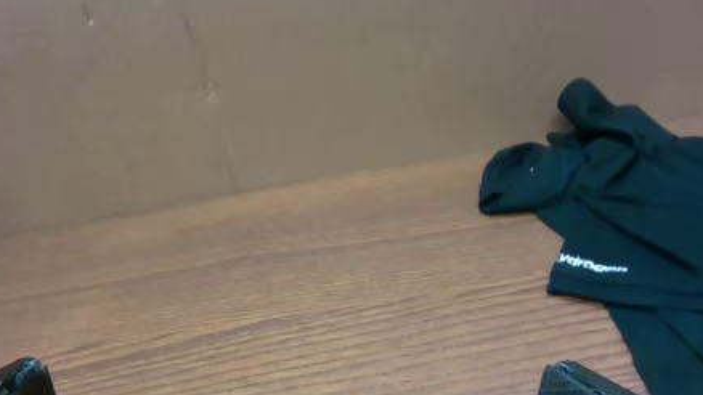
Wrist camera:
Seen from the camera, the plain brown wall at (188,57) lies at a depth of 55cm.
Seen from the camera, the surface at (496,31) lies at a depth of 57cm.
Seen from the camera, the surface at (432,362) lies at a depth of 35cm.
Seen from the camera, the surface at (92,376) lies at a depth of 38cm.
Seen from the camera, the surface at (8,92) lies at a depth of 55cm.
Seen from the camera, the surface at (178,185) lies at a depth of 63cm.
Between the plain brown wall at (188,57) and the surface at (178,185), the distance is 16cm.
